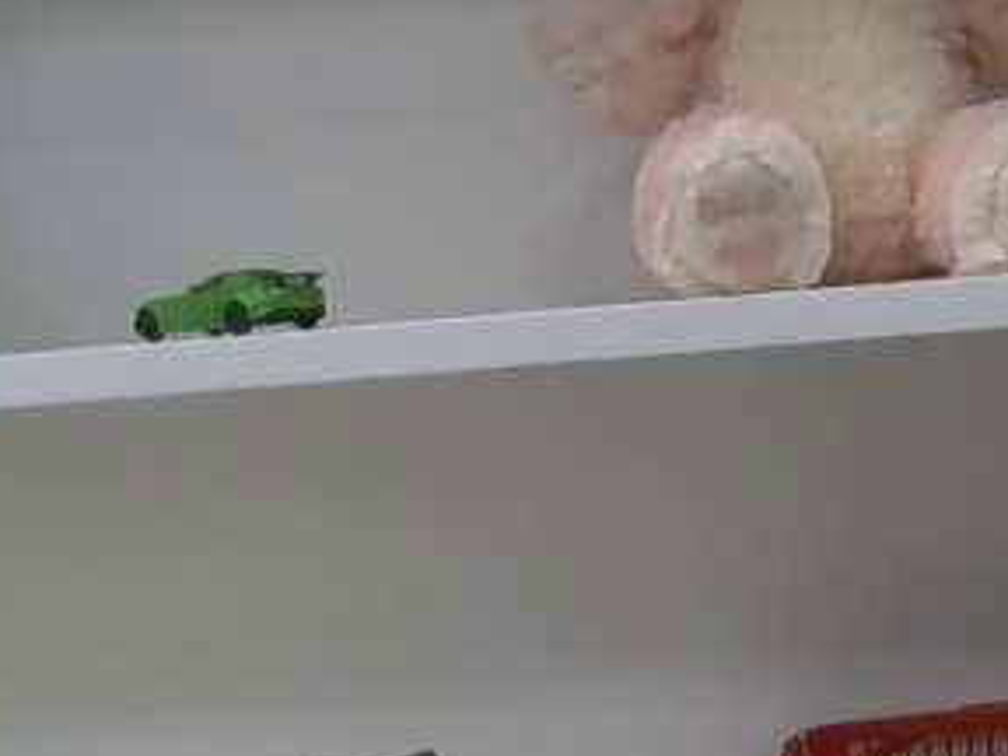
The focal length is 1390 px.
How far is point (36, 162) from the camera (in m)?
0.701
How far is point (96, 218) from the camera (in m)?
0.704
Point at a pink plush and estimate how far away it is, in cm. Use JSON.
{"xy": [845, 75], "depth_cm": 55.3}
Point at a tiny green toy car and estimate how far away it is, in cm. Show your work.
Pixel: (239, 302)
Edge pixels: (136, 310), (325, 295)
Size in pixels = √((325 − 136)² + (310 − 295)²) = 190 px
Actual size ≈ 7.7 cm
Distance = focal length × actual size ÷ size in pixels = 1390 × 7.7 ÷ 190 = 56.3 cm
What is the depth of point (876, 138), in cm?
55.1
